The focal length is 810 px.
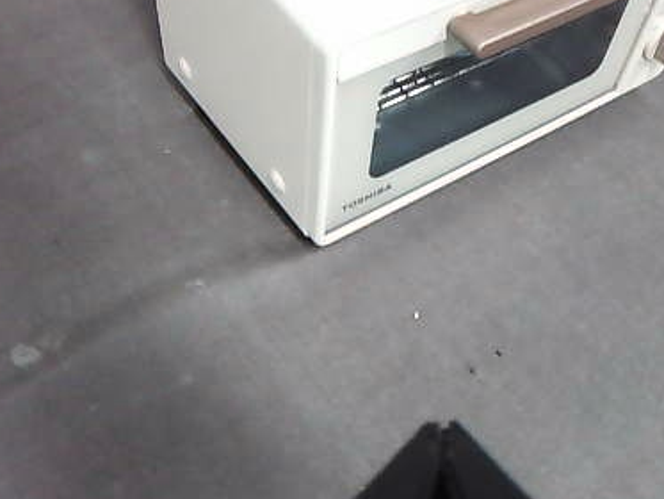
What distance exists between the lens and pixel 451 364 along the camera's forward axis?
53.6 centimetres

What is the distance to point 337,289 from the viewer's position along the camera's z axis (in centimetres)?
56.6

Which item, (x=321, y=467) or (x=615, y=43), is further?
(x=615, y=43)

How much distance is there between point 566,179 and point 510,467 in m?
0.255

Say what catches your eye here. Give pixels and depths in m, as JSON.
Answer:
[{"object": "oven", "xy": [445, 18], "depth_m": 0.453}]

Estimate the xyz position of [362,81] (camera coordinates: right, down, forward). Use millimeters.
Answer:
(17, -93, 452)

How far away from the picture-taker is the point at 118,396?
0.513 meters

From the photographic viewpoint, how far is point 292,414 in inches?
20.08

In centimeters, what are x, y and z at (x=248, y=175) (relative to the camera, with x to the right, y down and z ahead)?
(-6.2, -5.5, 62.1)

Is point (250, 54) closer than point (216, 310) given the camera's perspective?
Yes

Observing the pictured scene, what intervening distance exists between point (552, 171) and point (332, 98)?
0.266 metres

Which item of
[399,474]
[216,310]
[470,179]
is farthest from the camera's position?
[470,179]

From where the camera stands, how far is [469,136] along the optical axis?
0.575 m

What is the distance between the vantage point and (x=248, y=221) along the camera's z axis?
597 mm

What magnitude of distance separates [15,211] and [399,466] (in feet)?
1.745

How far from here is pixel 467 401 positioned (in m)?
0.520

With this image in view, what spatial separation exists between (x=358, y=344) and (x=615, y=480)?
0.188 m

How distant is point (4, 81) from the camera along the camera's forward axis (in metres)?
0.661
